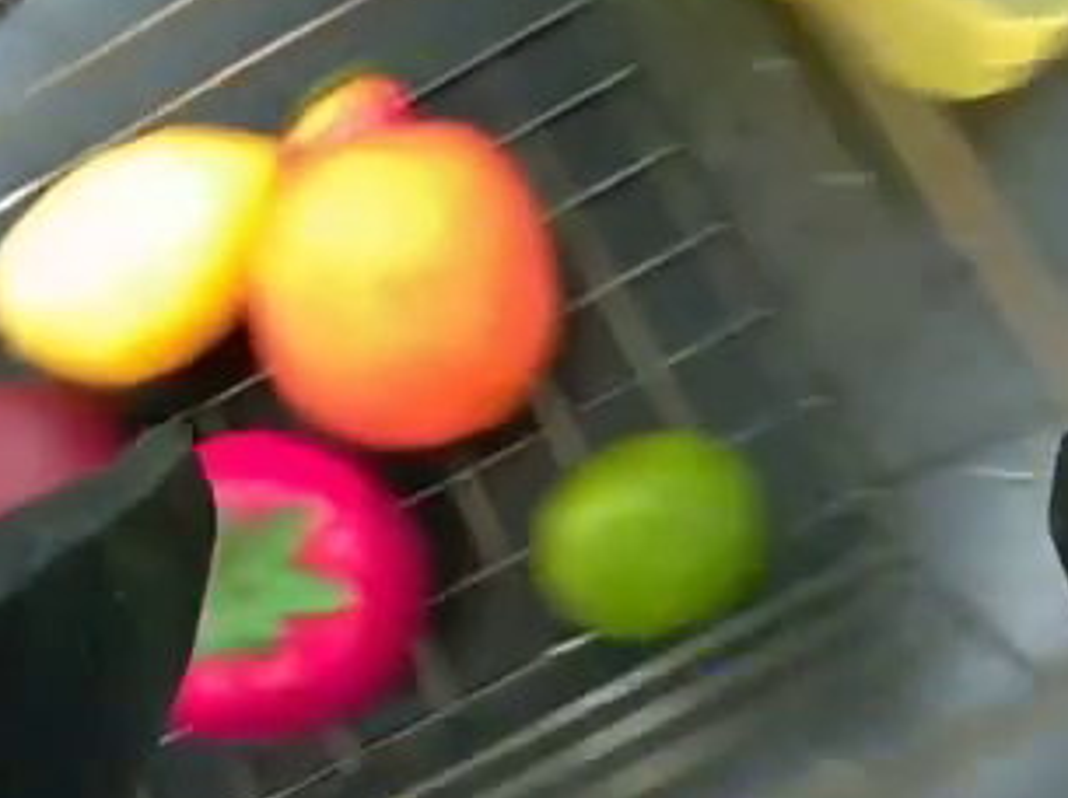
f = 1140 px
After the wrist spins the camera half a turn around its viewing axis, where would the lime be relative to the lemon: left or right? left
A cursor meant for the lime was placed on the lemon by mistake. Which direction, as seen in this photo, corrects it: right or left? right
